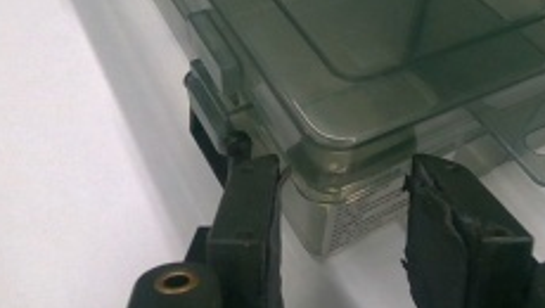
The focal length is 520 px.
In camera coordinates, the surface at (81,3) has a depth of 7.5 in.
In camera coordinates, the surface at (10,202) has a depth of 5.5 in.
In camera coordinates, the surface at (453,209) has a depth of 3.0 in.
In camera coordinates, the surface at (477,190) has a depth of 3.2 in.
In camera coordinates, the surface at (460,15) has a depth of 4.8 in.
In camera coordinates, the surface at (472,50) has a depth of 4.4 in.
